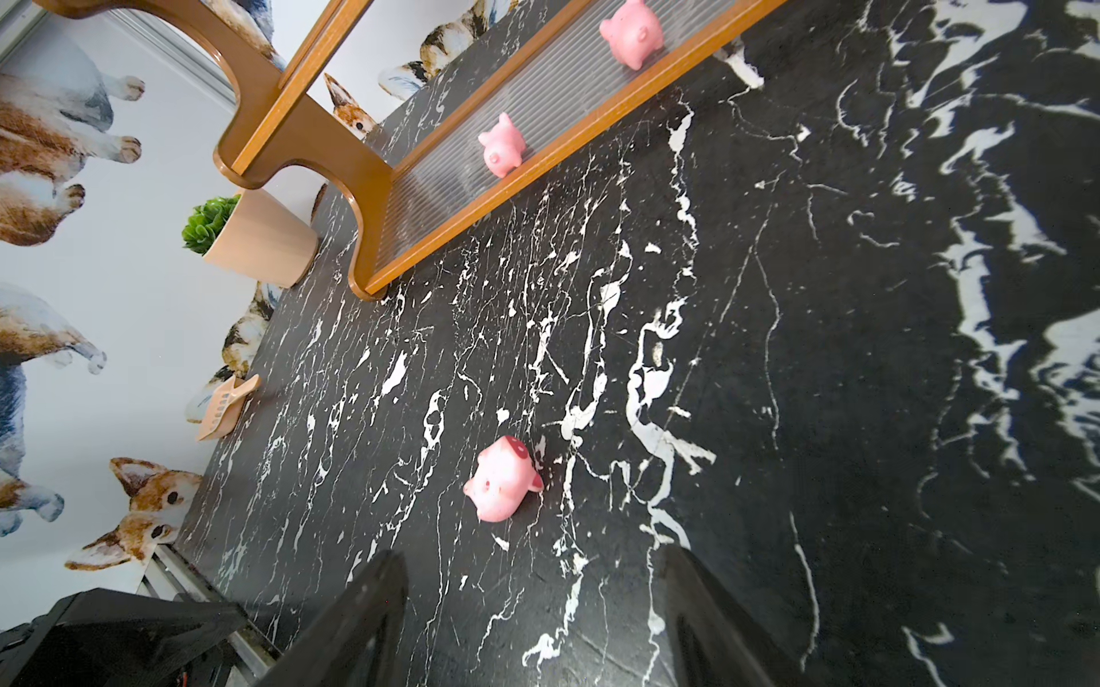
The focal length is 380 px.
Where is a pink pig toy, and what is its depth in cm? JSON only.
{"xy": [506, 476], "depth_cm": 20.0}
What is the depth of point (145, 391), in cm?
60.3
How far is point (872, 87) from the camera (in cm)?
18.3
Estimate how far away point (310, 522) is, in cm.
35.4
